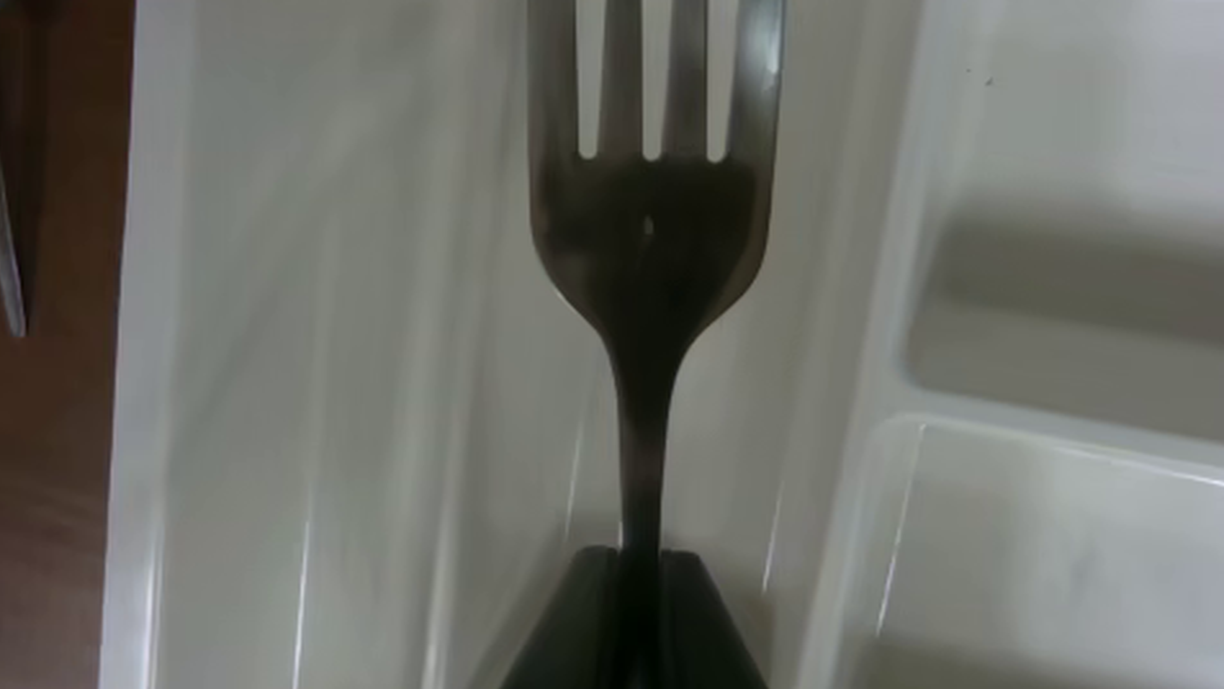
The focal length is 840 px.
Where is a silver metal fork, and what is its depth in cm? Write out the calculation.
Position in the image: (651, 224)
Edge pixels: (533, 228), (764, 233)
Apparent span = √((764 - 533)² + (233 - 228)²) = 231 px
Actual span ≈ 2.4 cm
Distance from the camera = focal length × actual span / apparent span = 840 × 2.4 / 231 = 8.7 cm
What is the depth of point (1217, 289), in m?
0.182
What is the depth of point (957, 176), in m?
0.194
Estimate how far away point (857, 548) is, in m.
0.176
